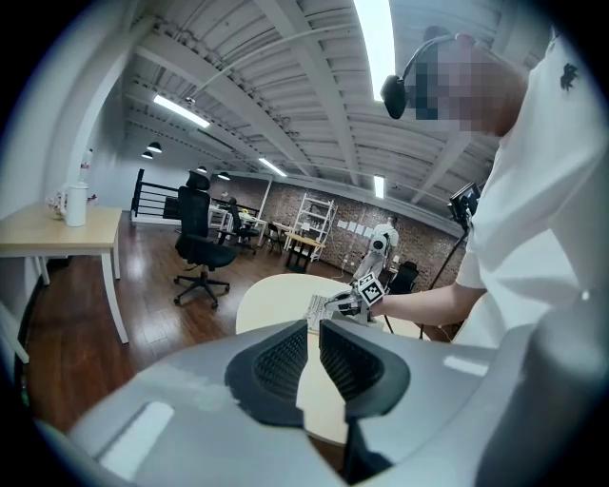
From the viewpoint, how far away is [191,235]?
3.334 ft

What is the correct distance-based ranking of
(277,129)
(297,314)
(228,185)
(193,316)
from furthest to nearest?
1. (228,185)
2. (277,129)
3. (193,316)
4. (297,314)

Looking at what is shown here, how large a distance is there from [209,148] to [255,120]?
153.51 inches

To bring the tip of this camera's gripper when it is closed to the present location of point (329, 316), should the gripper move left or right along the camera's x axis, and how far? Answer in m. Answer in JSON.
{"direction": "right", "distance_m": 0.067}

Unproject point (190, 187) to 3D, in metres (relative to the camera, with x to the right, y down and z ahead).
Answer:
(-1.132, -0.567, 1.111)

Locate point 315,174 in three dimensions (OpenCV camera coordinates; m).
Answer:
(0.257, -2.447, 4.591)

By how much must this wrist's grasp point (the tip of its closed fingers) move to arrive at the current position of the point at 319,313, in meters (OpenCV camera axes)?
(0.030, 0.174, 0.351)

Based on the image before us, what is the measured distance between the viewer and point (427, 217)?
348.3 centimetres

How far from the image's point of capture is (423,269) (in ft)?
11.73

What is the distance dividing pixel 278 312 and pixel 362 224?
422.4cm

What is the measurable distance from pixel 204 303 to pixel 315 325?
136.3cm

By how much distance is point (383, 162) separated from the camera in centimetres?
273.1

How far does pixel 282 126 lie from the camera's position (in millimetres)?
2585

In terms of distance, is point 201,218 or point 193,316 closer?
point 193,316

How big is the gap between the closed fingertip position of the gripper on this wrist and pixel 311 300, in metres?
0.37

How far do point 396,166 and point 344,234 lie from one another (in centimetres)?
239.0

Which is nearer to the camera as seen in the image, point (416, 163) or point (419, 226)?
point (416, 163)

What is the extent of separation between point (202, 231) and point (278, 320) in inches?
56.87

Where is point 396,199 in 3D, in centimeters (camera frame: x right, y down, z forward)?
(262.3, -140.1, 377.5)

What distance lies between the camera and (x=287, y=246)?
4.71 m

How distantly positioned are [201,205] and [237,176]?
5.87m

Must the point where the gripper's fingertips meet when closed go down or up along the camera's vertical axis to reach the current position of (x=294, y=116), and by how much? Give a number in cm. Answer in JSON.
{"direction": "up", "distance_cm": 247.7}

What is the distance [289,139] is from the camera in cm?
296.1

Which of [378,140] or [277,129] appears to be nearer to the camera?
[378,140]

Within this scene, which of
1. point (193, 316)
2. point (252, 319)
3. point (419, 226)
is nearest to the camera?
point (252, 319)

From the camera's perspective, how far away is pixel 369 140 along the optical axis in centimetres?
219.3

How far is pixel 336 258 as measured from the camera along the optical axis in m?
4.54
